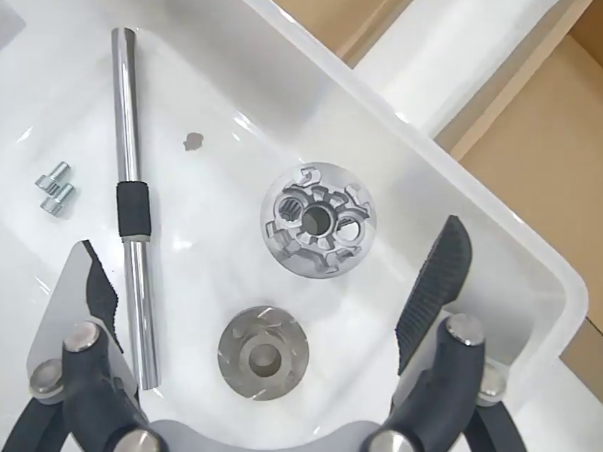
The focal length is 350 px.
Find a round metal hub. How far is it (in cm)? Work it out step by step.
Location: (263, 351)
Endpoints: (263, 306), (263, 400)
Size in pixels = 400 - 306 = 94 px
True size: about 5.5 cm
Distance = focal length * true size / size in pixels = 350 * 5.5 / 94 = 20.5 cm
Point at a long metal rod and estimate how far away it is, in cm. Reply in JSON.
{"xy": [145, 364], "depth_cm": 20.4}
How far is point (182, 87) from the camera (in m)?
0.24
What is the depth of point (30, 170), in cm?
22.3
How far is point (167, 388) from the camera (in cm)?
21.2
